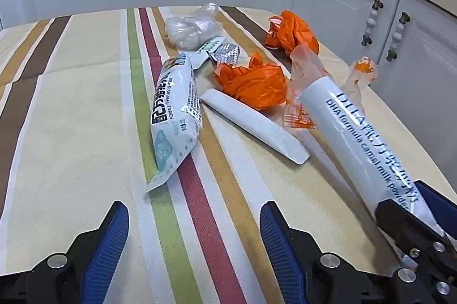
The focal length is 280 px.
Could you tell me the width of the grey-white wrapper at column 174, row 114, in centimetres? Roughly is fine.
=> Roughly 3 centimetres
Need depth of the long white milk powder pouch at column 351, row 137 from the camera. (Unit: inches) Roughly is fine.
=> Roughly 6 inches
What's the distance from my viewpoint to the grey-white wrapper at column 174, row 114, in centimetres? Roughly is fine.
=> Roughly 17 centimetres
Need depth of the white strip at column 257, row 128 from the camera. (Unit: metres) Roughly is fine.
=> Roughly 0.19 metres
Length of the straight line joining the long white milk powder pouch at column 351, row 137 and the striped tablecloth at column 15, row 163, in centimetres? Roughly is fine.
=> Roughly 23 centimetres
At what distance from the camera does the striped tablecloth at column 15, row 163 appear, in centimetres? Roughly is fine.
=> Roughly 17 centimetres
